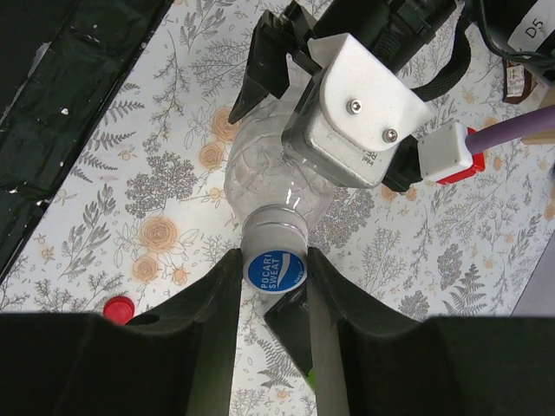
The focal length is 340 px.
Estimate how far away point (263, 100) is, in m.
0.234
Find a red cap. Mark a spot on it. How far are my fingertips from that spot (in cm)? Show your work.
Where the fingertips would meet: at (274, 255), depth ~ 14.9 cm
Red cap: at (118, 308), depth ~ 36.9 cm
Ahead = object depth - fingertip depth = 36.9 - 14.9 = 22.0 cm
Right of the fingertips ~ -17.3 cm
Down from the fingertips ~ 8.6 cm
Distance = sqrt(ahead**2 + right**2 + down**2) = sqrt(22.0**2 + (-17.3)**2 + 8.6**2) = 29.3 cm
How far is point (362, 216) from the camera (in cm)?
46.7
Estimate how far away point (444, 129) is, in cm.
12.9
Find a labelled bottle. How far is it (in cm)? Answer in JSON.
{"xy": [278, 197], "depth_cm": 16.5}
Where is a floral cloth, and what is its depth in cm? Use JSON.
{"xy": [140, 221], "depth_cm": 37.3}
